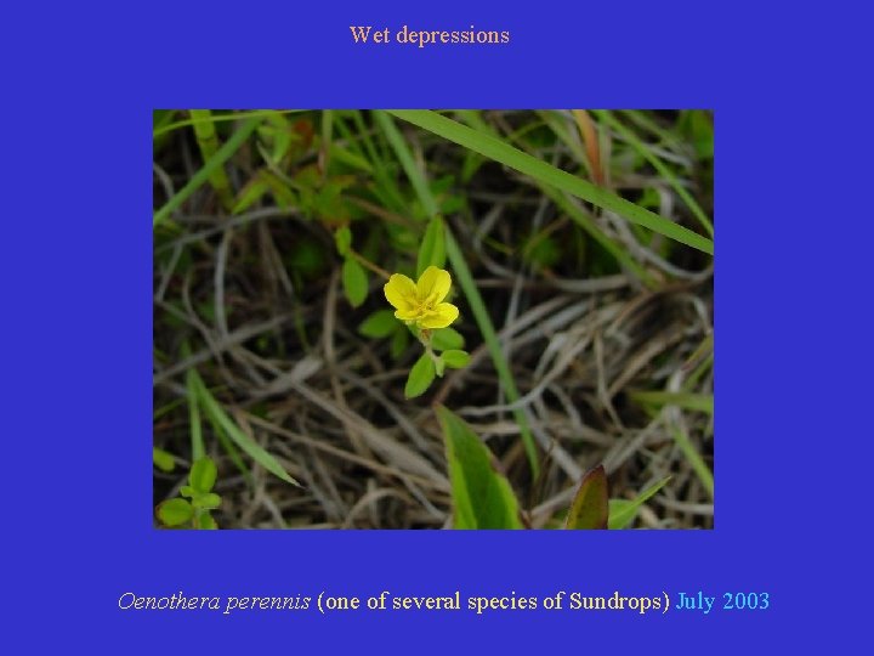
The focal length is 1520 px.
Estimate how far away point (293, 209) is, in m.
0.37
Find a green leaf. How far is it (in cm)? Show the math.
Position in the image: (551, 175)
Endpoints: (389, 112), (711, 248)
Apparent size = √((711 − 389)² + (248 − 112)²) = 350 px
Actual size ≈ 7.6 cm
Distance = focal length × actual size / apparent size = 1520 × 7.6 / 350 = 33.0 cm
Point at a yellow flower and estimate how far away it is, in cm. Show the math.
Position in the image: (423, 298)
Endpoints: (385, 286), (457, 310)
Apparent size = √((457 − 385)² + (310 − 286)²) = 76 px
Actual size ≈ 1.6 cm
Distance = focal length × actual size / apparent size = 1520 × 1.6 / 76 = 32.0 cm
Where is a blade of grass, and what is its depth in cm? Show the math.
Position in the image: (465, 283)
Endpoints: (381, 112), (538, 473)
Apparent size = √((538 − 381)² + (473 − 112)²) = 394 px
Actual size ≈ 9.3 cm
Distance = focal length × actual size / apparent size = 1520 × 9.3 / 394 = 35.9 cm
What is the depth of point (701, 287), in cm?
37.4
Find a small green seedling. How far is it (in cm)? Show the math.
Position in the image: (193, 499)
Endpoints: (176, 527), (214, 463)
Apparent size = √((214 − 176)² + (527 − 463)²) = 74 px
Actual size ≈ 1.7 cm
Distance = focal length × actual size / apparent size = 1520 × 1.7 / 74 = 34.9 cm
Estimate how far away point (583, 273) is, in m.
0.38
